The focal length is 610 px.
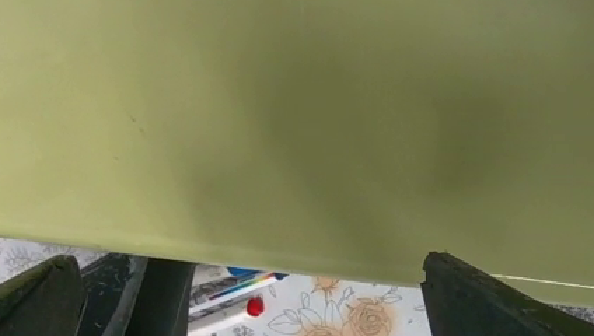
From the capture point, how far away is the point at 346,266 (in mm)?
187

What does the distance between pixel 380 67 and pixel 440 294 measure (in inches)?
2.41

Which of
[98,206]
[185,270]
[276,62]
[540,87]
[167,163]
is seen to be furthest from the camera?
[185,270]

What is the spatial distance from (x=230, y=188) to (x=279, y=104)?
0.04m

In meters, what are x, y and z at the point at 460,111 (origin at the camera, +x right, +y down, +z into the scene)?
(0.041, -0.014, 0.158)

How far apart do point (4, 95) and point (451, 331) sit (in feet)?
0.62

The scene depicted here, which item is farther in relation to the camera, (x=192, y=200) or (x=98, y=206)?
(x=98, y=206)

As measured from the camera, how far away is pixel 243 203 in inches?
7.71

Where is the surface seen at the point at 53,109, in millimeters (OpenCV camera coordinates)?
(-92, -22, 222)

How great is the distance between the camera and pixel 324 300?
391mm

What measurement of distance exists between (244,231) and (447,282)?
3.26 inches

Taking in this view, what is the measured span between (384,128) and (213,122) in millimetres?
56

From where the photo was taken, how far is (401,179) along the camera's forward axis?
0.557 ft

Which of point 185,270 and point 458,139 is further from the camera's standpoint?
point 185,270

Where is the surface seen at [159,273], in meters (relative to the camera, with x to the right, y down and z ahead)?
(-0.073, 0.056, 0.313)

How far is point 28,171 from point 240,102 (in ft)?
0.35

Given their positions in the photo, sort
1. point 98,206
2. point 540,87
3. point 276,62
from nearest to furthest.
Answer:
point 540,87, point 276,62, point 98,206

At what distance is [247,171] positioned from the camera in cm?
19.1

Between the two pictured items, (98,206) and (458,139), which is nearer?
(458,139)

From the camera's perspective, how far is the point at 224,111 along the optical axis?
189 mm

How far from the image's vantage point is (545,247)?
0.16 metres

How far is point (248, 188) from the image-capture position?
193mm

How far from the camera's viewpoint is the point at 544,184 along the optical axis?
0.510 feet
